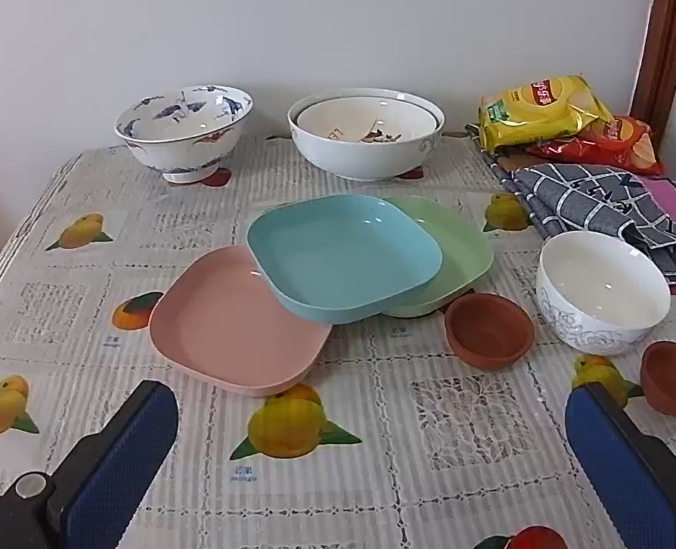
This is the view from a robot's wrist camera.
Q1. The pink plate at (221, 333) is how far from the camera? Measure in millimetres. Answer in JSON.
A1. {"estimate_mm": 370}

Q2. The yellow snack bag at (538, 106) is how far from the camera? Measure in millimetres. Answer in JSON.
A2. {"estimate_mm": 558}

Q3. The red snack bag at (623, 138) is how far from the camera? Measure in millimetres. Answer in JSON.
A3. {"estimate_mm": 541}

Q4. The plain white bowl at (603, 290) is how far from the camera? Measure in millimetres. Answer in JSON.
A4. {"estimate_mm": 371}

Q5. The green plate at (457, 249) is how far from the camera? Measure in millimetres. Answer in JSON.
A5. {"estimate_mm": 444}

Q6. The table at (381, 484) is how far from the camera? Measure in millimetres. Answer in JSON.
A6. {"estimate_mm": 277}

